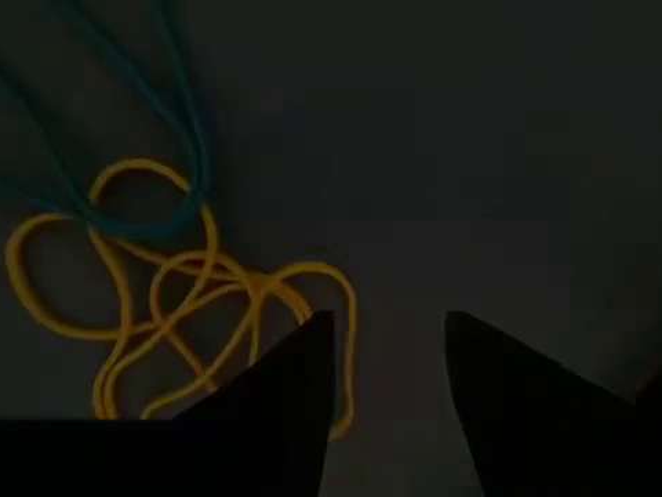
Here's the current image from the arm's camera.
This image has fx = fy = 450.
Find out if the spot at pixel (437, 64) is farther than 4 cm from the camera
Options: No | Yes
Yes
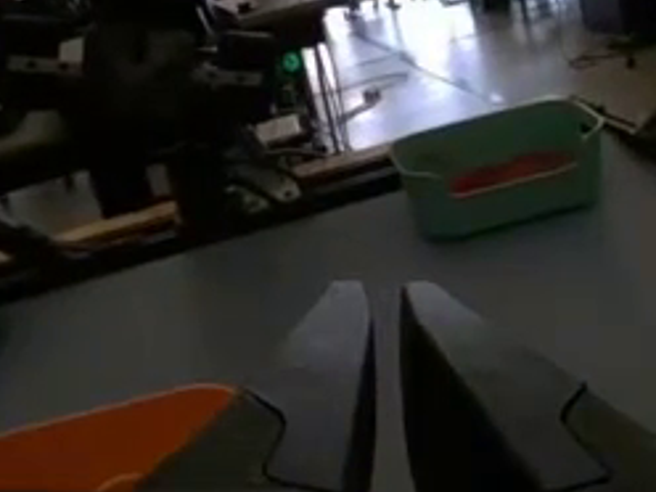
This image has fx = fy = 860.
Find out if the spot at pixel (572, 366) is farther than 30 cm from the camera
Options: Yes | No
Yes
